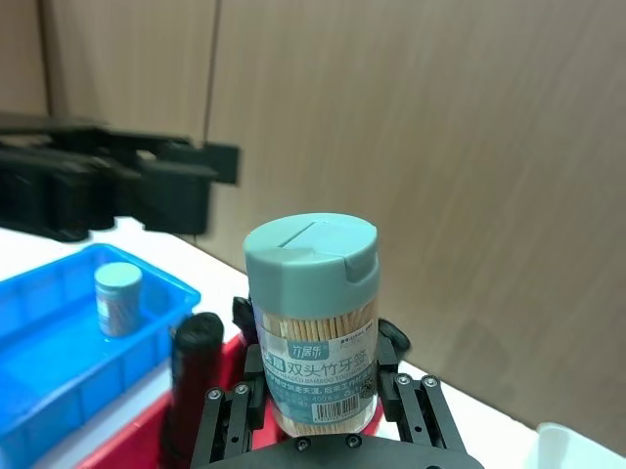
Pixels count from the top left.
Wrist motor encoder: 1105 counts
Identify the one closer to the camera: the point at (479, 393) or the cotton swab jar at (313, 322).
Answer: The cotton swab jar at (313, 322)
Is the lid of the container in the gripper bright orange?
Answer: No, its lid is a pale blue-green.
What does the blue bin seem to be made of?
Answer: It seems to be made of plastic.
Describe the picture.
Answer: A black gripper holds a clear container of toothpicks with a pale green lid, with a blue bin holding a similar container, a red object and a wood-look panel behind.
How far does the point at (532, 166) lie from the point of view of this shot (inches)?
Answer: 15.8 in
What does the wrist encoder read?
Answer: 1105 counts
